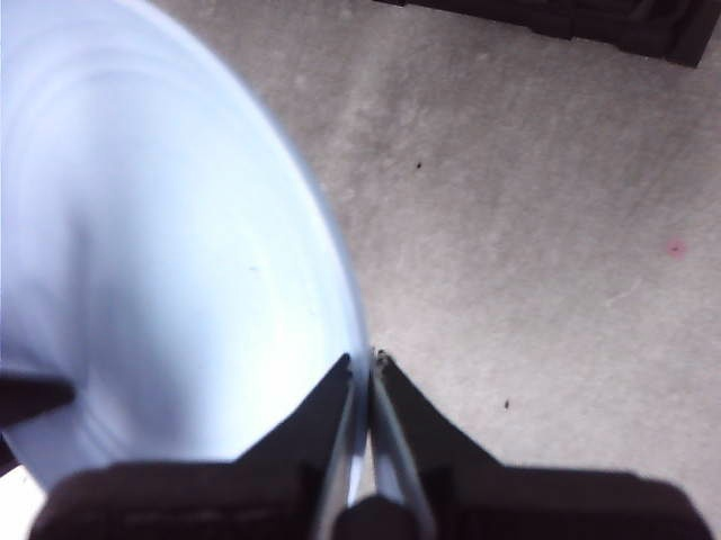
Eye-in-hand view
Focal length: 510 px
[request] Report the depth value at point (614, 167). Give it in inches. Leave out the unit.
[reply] 11.6
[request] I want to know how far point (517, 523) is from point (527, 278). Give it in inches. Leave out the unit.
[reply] 10.9
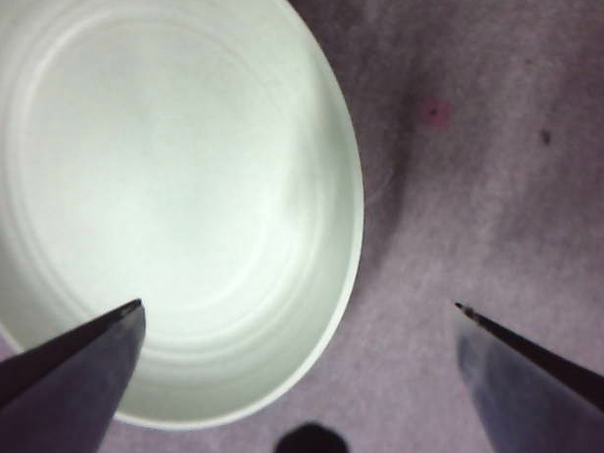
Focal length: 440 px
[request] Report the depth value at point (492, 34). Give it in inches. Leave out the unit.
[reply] 5.8
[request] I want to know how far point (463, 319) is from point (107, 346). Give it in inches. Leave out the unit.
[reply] 3.7
